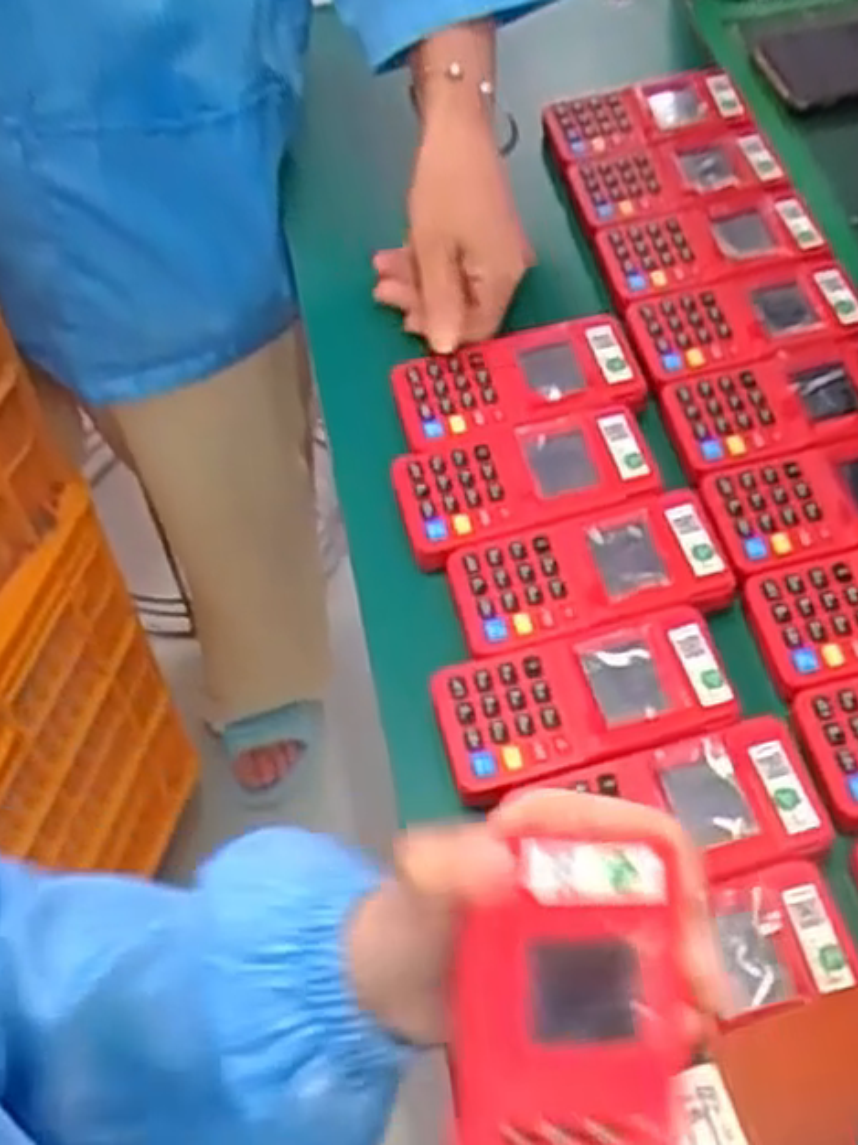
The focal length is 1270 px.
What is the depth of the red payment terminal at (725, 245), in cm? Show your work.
Edge pixels: (600, 269), (815, 218)
Actual size ≈ 12.3 cm
Size in pixels = √((815 − 600)² + (269 − 218)²) = 221 px
Depth = focal length × actual size / size in pixels = 1270 × 12.3 / 221 = 70.7 cm
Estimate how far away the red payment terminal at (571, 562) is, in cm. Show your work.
Edge pixels: (455, 614), (717, 543)
Actual size ≈ 12.4 cm
Size in pixels = √((717 − 455)² + (614 − 543)²) = 271 px
Depth = focal length × actual size / size in pixels = 1270 × 12.4 / 271 = 58.1 cm
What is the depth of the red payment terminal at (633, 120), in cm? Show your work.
Edge pixels: (545, 135), (739, 90)
Actual size ≈ 12.1 cm
Size in pixels = √((739 − 545)² + (135 − 90)²) = 199 px
Depth = focal length × actual size / size in pixels = 1270 × 12.1 / 199 = 77.2 cm
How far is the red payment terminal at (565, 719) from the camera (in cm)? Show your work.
Edge pixels: (443, 749), (718, 652)
Actual size ≈ 12.4 cm
Size in pixels = √((718 − 443)² + (749 − 652)²) = 292 px
Depth = focal length × actual size / size in pixels = 1270 × 12.4 / 292 = 53.9 cm
